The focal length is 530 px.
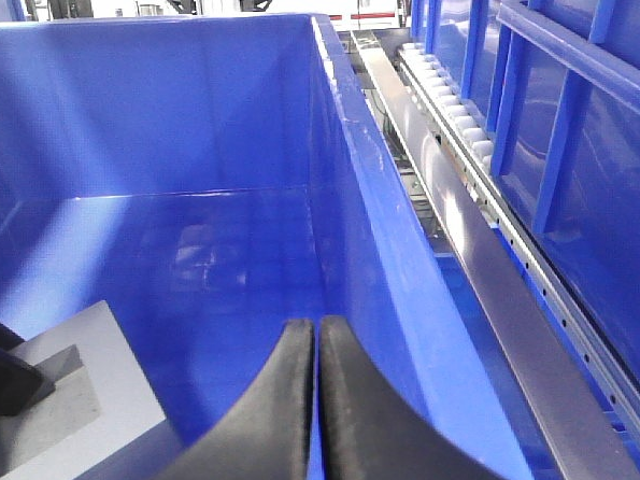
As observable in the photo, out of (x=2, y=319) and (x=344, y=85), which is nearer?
(x=344, y=85)

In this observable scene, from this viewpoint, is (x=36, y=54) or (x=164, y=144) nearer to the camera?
(x=36, y=54)

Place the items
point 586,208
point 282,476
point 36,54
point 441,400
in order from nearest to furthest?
point 282,476, point 441,400, point 586,208, point 36,54

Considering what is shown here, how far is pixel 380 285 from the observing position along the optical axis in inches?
7.39

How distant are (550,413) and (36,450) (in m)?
0.254

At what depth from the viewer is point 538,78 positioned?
45.9cm

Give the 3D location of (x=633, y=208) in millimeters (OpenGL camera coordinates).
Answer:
(200, 20, -345)

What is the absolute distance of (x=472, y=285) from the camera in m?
0.387

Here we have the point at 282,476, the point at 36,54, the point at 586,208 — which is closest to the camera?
the point at 282,476

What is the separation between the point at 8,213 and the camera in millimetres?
516

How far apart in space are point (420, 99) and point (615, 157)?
489 millimetres

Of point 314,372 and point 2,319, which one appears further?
point 2,319

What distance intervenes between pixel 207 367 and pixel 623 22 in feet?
1.166

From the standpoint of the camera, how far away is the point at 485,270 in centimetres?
40.3

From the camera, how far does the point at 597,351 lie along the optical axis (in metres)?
0.387

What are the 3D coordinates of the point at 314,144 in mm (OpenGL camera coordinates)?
(-5, 81, -450)

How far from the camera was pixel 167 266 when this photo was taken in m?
0.449

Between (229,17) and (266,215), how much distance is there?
17.9 cm

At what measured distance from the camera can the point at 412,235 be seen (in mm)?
195

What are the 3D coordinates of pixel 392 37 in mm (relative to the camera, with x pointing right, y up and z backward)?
(132, 373, -971)

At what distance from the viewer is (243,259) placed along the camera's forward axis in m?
0.454

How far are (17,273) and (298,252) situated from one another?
0.234 meters

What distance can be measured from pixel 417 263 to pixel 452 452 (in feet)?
0.377
